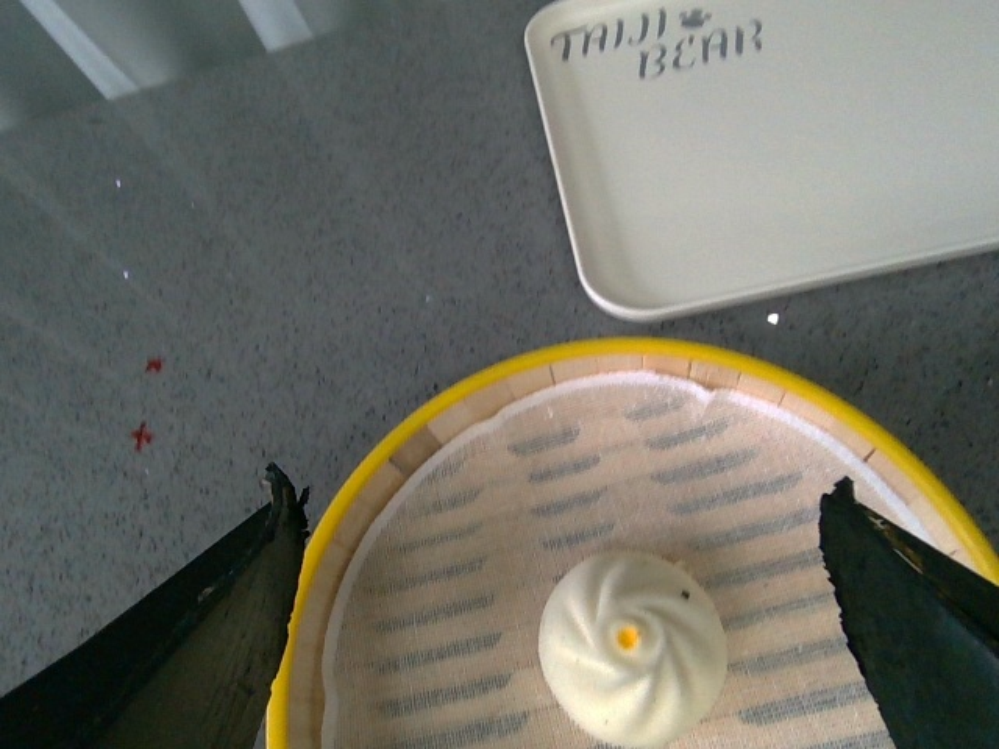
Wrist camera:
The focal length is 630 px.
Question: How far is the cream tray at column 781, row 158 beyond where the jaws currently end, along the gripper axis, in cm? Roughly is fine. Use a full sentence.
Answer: Only counting the approach direction, the cream tray at column 781, row 158 is forward of the fingertip plane by 28 centimeters.

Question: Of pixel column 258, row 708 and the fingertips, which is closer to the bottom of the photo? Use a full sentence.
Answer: Pixel column 258, row 708 is nearer the bottom of the photo than the fingertips.

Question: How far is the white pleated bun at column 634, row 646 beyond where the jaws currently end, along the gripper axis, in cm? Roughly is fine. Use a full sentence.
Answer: Only counting the approach direction, the white pleated bun at column 634, row 646 is forward of the fingertip plane by 4 centimeters.

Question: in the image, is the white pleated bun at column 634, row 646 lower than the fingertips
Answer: Yep.

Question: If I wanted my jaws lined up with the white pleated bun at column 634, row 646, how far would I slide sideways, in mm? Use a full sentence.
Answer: The horizontal offset in the image from the tool tip to the white pleated bun at column 634, row 646 is 31 millimeters right.

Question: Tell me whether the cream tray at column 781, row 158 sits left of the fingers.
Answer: nope

